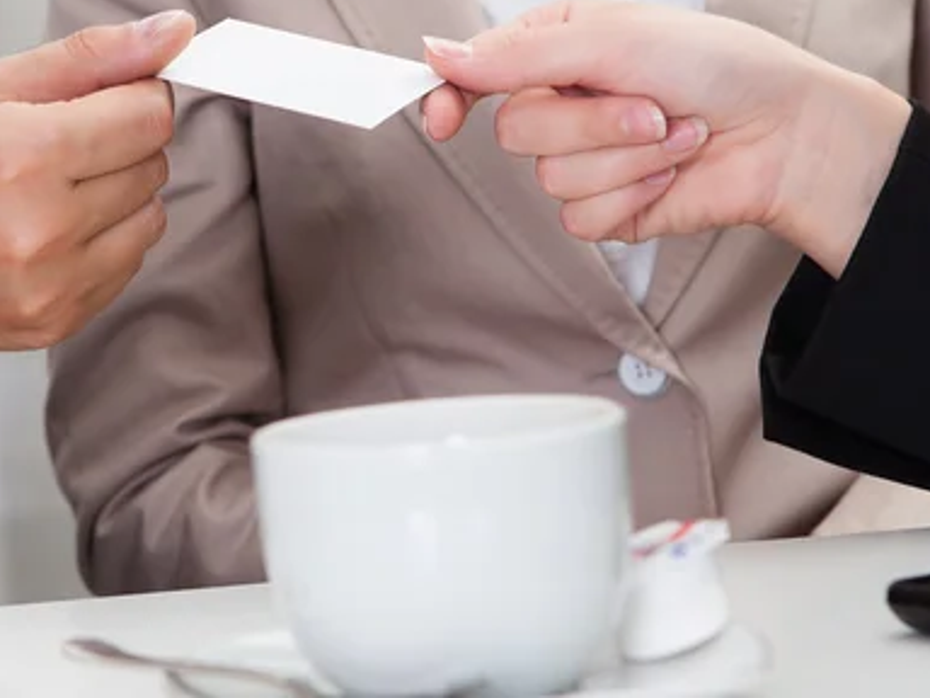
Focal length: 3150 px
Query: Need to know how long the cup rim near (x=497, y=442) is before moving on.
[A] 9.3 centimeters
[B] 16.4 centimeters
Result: [A]
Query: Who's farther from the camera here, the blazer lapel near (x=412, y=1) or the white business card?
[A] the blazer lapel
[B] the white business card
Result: [A]
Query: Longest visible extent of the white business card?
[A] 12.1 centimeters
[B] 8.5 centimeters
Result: [B]
